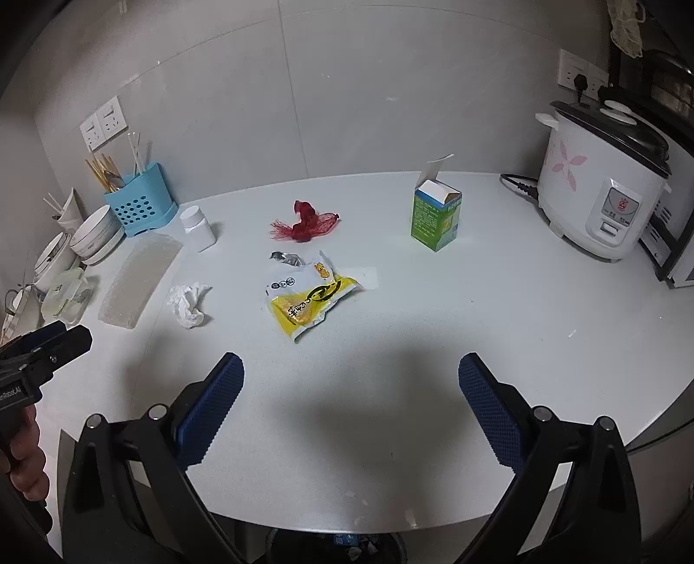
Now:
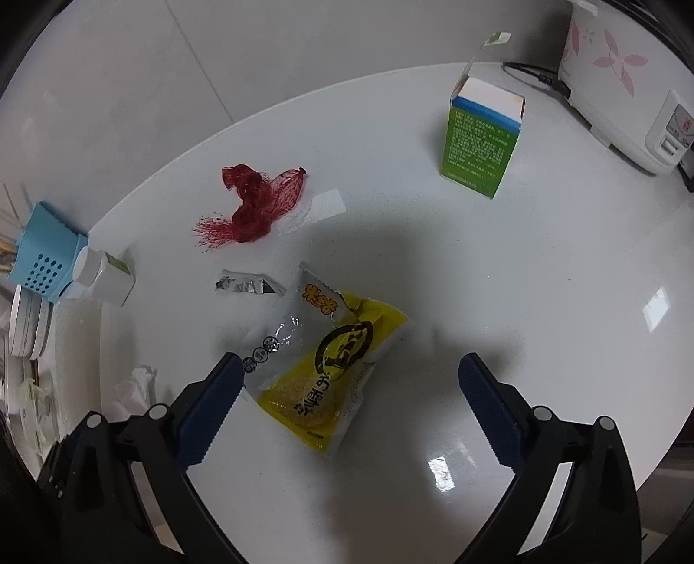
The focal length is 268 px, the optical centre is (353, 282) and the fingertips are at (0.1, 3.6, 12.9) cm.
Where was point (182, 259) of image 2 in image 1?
[255, 239]
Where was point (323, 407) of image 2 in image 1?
[304, 313]
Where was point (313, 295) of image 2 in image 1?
[319, 268]
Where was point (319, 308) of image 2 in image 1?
[320, 274]
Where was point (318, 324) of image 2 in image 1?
[316, 280]
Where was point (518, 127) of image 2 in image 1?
[441, 205]
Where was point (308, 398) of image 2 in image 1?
[297, 307]
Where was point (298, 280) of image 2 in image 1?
[315, 259]
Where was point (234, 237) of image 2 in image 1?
[291, 236]
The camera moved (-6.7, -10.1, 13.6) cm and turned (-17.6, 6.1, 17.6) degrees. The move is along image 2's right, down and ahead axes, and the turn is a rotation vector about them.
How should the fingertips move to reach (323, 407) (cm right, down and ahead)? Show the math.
In image 1: (304, 313)
Lens distortion: small
Without the rotation = (304, 313) rotated by (17.6, -6.1, -17.6) degrees = (273, 249)
Shift in y = 249 - 407 = -158 px
Pixels from centre = 249 - 282 = -33 px
Depth = (focal length * move down - pixels from centre * move ahead) / shift = (268 * (-10.1) - (-33) * 13.6) / (-158) = (-2706.8 - (-448.8)) / (-158) = -2258 / (-158) = 14.3 cm
Right of the camera: about -1.7 cm
Down from the camera: about 7.2 cm
Offset = (right, down, depth) - fingertips = (-1.7, 7.2, 14.3) - (0.1, 3.6, 12.9) = (-1.8, 3.6, 1.4) cm
Between the fingers? no
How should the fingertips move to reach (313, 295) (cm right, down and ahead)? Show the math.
In image 1: (319, 268)
Lens distortion: small
Without the rotation = (319, 268) rotated by (17.6, -6.1, -17.6) degrees = (271, 198)
Shift in y = 198 - 295 = -97 px
Pixels from centre = 198 - 282 = -84 px
Depth = (focal length * move down - pixels from centre * move ahead) / shift = (268 * (-10.1) - (-84) * 13.6) / (-97) = (-2706.8 - (-1142.4)) / (-97) = -1564.4 / (-97) = 16.1 cm
Right of the camera = (x - centre x) * depth / focal length = (313 - 353) * 16.1 / 268 = -2.4 cm
Down from the camera = (y - centre y) * depth / focal length = (295 - 282) * 16.1 / 268 = 0.8 cm
Offset = (right, down, depth) - fingertips = (-2.4, 0.8, 16.1) - (0.1, 3.6, 12.9) = (-2.5, -2.8, 3.2) cm
Between the fingers? no
